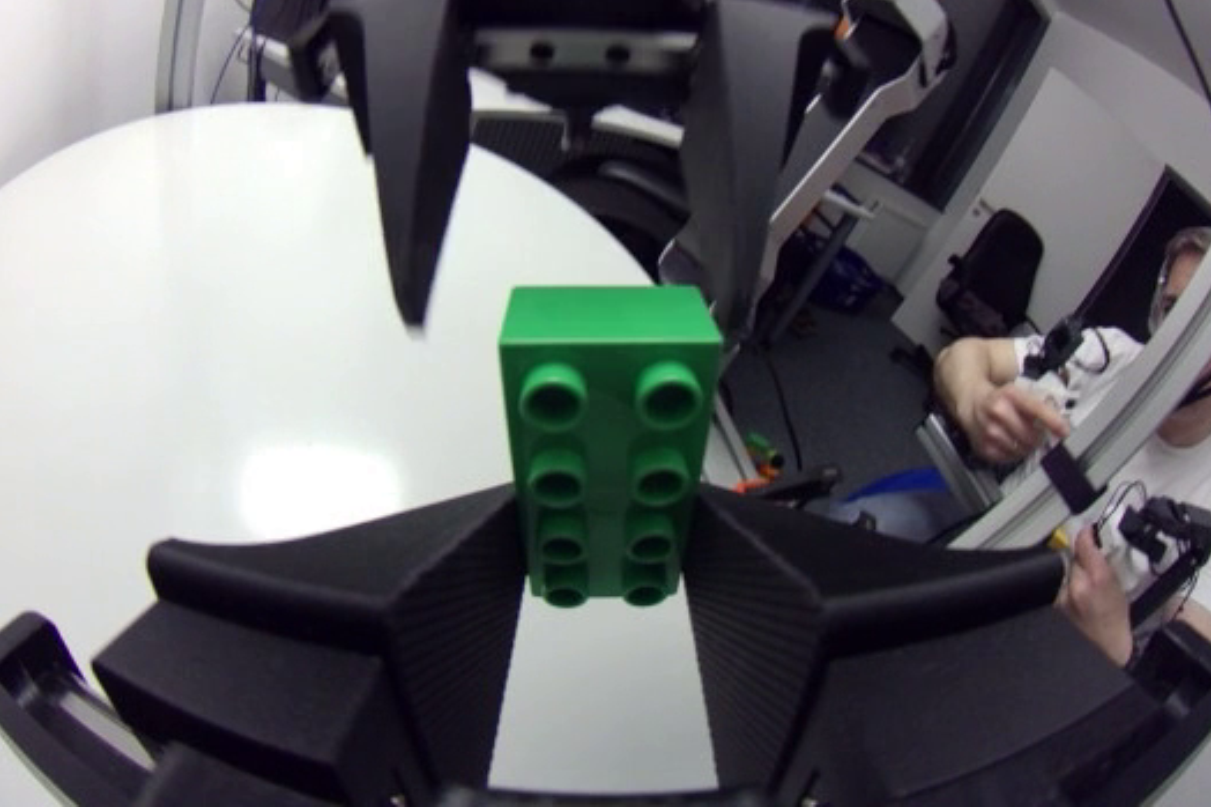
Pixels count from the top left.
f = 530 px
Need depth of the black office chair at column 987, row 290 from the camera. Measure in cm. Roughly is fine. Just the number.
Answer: 238
